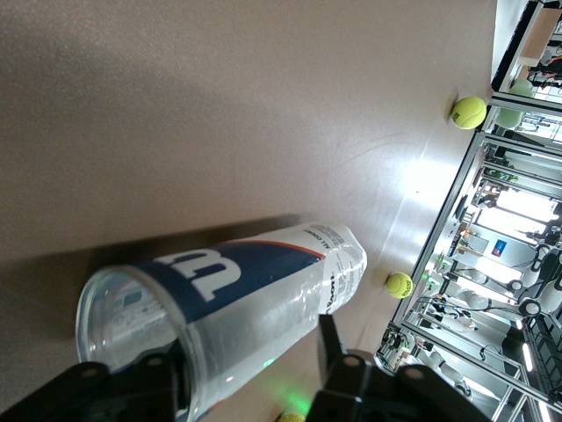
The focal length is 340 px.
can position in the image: 238,291
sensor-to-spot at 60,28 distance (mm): 107
